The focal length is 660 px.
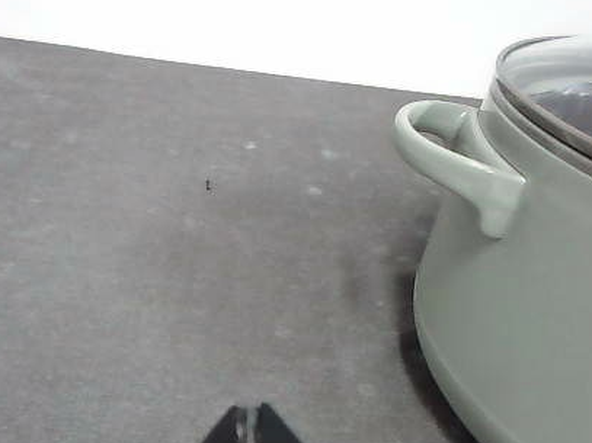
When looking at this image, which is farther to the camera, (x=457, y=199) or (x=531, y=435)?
(x=457, y=199)

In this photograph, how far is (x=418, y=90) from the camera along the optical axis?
76.4 cm

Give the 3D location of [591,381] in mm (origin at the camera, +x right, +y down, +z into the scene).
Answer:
(94, 52, 216)

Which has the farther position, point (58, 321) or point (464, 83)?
point (464, 83)

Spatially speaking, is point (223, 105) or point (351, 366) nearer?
point (351, 366)

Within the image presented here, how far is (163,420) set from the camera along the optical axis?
0.274 metres

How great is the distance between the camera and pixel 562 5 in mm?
731

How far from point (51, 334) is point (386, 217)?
0.251m

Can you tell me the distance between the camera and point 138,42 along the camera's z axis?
714 mm

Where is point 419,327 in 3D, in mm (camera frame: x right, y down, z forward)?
(57, 49, 304)

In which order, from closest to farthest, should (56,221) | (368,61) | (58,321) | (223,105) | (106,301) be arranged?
(58,321)
(106,301)
(56,221)
(223,105)
(368,61)

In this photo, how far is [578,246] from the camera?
21.4 centimetres

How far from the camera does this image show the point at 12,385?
277 millimetres

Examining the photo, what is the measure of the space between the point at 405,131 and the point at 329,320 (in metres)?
0.135

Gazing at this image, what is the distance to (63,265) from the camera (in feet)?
1.186

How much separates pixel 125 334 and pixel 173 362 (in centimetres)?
3.1

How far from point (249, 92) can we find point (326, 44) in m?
0.113

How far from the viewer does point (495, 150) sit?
253mm

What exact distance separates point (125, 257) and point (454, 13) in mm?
499

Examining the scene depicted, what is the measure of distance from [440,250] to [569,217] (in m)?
0.078

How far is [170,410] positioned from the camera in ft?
0.919

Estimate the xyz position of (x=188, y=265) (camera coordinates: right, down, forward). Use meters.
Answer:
(-0.063, 0.025, 0.381)

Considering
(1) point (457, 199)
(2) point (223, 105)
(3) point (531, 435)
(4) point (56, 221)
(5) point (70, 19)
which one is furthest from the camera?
(5) point (70, 19)
